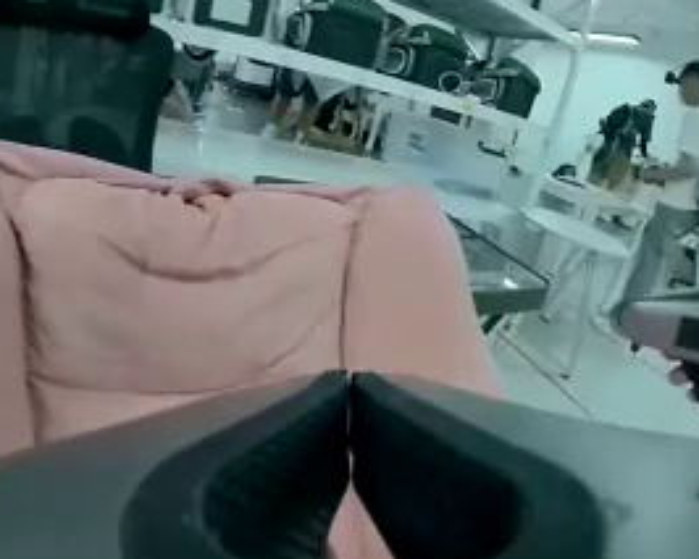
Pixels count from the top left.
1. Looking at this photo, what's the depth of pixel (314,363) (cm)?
roughly 50.1 centimetres
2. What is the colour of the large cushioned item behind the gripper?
The large cushioned item is pink.
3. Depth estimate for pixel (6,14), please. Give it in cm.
roughly 51.9 centimetres
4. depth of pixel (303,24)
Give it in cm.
roughly 113.0 centimetres
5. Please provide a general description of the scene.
The photo shows an indoor workspace viewed from behind a gripper, with a soft, padded item filling much of the foreground. Behind it are white shelving holding several dark containers, a dark chair back and some tables. People are visible in the background.
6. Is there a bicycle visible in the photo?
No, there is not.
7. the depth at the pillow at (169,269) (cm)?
roughly 38.2 centimetres
